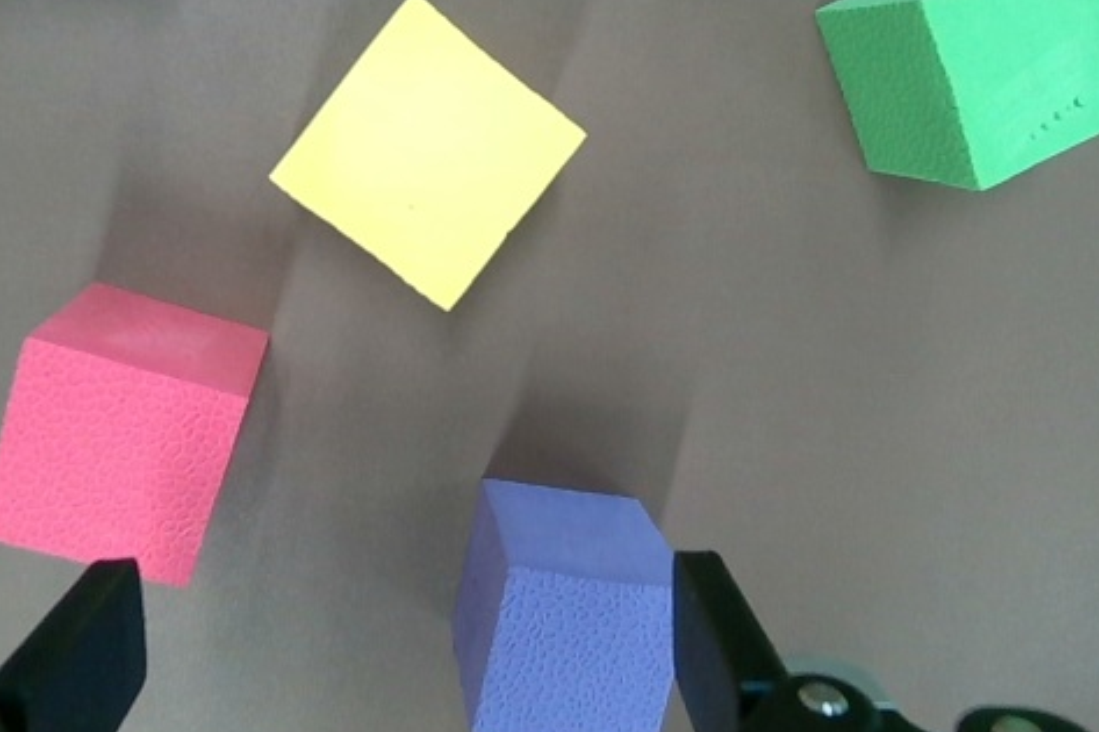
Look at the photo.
Q1. If the image were cropped to keep only x >= width / 2, would the red block at x=128, y=400 be cut out?
A1. yes

Q2. If a scanner bar swept this photo starting at its right side, which would it pass over later, the red block at x=128, y=400 or the green cube at x=986, y=59?
A2. the red block

Q3. Which sits closer to the frame's left border: the green cube at x=986, y=59 or the yellow block at x=433, y=147?
A3. the yellow block

